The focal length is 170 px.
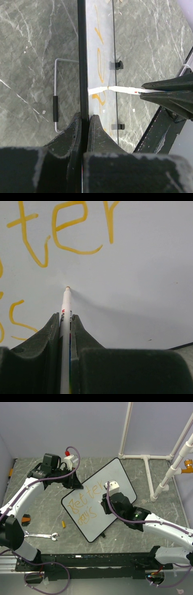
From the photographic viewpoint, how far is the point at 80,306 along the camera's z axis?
206mm

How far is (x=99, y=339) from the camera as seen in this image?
243 millimetres

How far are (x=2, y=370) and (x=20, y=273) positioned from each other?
15.0 centimetres

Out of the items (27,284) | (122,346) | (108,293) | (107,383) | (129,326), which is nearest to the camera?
(107,383)

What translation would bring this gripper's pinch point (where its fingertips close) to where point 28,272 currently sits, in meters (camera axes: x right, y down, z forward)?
(-0.043, -0.044, 0.022)

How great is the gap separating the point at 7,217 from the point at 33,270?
5.3cm

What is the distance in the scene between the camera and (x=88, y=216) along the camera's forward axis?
6.25 inches

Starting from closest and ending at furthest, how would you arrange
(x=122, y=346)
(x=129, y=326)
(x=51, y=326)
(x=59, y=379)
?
(x=59, y=379), (x=51, y=326), (x=129, y=326), (x=122, y=346)

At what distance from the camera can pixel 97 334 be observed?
0.237 m

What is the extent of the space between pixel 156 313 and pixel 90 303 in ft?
0.303

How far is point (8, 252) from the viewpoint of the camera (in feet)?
0.507

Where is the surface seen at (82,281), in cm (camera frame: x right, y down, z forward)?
(-1.6, -1.8, 19.0)

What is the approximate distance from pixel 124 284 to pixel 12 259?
0.122 meters

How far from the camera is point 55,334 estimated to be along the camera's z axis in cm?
10.1

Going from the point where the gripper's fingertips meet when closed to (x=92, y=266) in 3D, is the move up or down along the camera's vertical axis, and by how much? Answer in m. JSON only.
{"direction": "up", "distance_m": 0.050}

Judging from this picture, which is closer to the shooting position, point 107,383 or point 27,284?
point 107,383

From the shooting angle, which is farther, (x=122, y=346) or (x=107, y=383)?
(x=122, y=346)

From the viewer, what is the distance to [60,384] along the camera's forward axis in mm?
84

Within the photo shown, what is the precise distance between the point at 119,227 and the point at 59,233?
0.059 m

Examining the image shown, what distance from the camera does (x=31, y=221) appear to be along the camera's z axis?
14.7cm

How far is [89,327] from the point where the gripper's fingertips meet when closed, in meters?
0.084

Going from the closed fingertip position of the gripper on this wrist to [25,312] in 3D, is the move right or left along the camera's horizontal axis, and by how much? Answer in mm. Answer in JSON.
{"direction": "left", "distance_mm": 55}

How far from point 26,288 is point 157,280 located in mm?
148

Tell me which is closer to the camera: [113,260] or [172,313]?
[113,260]

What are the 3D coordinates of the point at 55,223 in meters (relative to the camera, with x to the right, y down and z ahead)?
(-0.037, -0.067, 0.154)

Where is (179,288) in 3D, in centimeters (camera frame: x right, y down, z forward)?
(10.0, -1.2, 22.6)

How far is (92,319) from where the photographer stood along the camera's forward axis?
221mm
